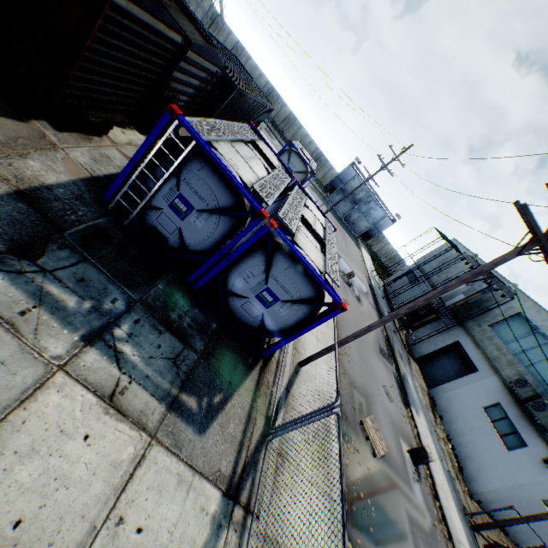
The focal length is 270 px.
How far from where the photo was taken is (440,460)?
15250 millimetres

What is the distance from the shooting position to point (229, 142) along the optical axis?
744 centimetres

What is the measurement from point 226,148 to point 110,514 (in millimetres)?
7241

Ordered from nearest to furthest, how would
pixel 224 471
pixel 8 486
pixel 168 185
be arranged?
pixel 8 486, pixel 224 471, pixel 168 185

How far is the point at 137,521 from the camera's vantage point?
12.9 ft

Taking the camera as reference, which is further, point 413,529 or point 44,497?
point 413,529

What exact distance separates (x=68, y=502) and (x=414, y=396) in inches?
787

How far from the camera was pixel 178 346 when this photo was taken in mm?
6164

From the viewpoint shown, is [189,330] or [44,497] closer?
[44,497]

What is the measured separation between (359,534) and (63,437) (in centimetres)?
803

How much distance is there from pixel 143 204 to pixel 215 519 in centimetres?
652

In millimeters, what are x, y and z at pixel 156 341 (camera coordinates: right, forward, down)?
(-2494, 5805, 1424)

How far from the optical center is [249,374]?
24.3 ft

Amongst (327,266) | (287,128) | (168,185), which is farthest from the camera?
(287,128)

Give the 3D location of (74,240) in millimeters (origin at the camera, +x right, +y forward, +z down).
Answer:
(-4121, 5672, -700)

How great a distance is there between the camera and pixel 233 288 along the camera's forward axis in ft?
24.0

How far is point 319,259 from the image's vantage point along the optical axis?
25.6 ft

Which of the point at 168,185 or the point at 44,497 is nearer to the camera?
the point at 44,497

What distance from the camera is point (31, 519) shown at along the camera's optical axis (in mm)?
3223

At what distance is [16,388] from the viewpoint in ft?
12.3

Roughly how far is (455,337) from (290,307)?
75.3 ft

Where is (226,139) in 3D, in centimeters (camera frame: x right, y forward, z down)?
(-127, 735, -362)

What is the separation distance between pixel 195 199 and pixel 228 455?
554cm
